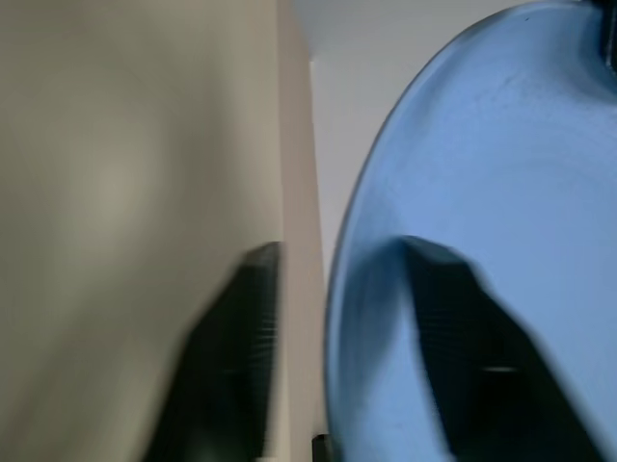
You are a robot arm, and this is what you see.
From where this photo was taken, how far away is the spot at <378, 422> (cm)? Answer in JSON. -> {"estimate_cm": 9.4}
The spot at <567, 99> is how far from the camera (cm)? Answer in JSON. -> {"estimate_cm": 13.2}
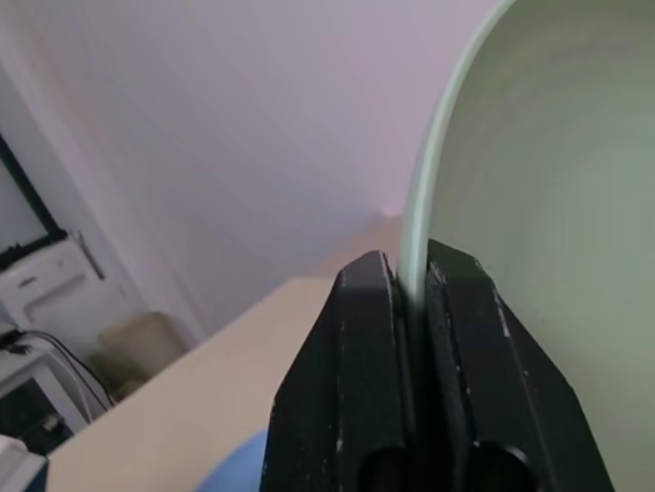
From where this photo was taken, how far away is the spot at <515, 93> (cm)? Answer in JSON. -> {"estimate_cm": 12.1}
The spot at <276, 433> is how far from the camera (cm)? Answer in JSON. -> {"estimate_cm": 6.3}
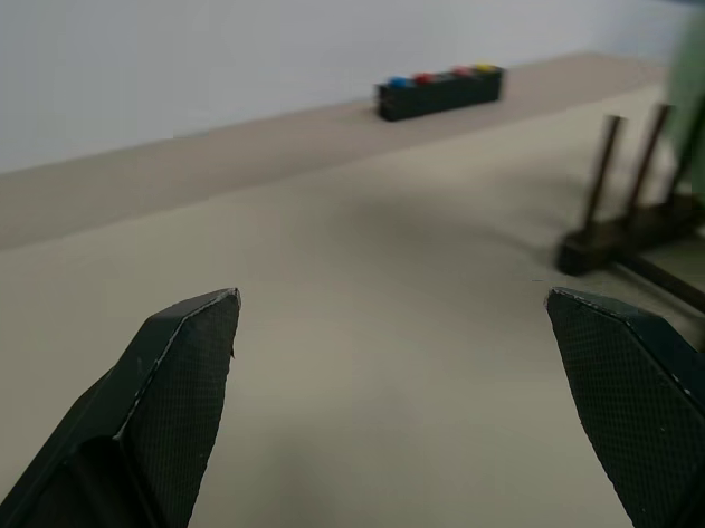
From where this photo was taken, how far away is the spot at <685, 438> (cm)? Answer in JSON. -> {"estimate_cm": 6.0}
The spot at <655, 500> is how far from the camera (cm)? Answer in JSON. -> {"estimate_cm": 6.6}
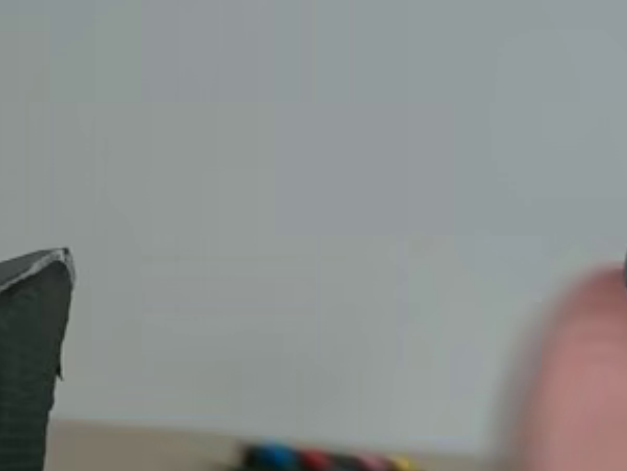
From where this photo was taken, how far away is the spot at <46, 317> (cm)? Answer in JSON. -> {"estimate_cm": 9.2}
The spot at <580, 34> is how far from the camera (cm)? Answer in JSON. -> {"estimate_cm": 77.9}
